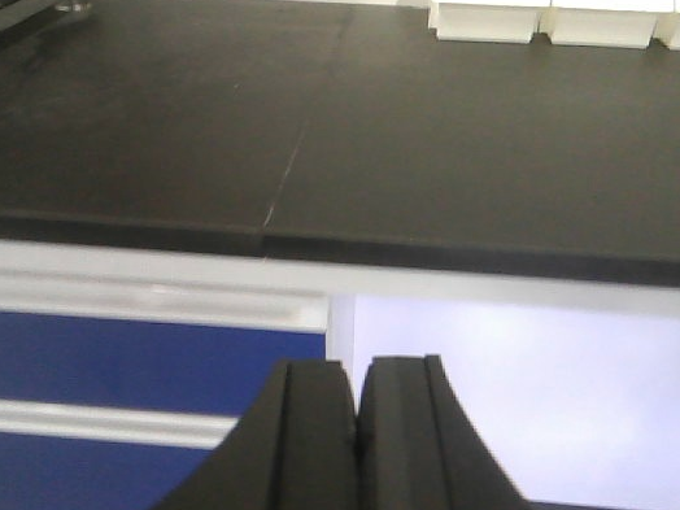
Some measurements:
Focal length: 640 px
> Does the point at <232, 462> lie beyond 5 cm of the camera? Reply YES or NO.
YES
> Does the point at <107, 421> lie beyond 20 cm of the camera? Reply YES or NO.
YES
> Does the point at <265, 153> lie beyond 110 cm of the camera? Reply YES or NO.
NO
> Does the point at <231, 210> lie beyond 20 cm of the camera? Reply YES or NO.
YES
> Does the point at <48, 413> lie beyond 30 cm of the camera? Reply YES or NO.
YES
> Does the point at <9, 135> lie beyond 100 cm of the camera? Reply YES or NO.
NO
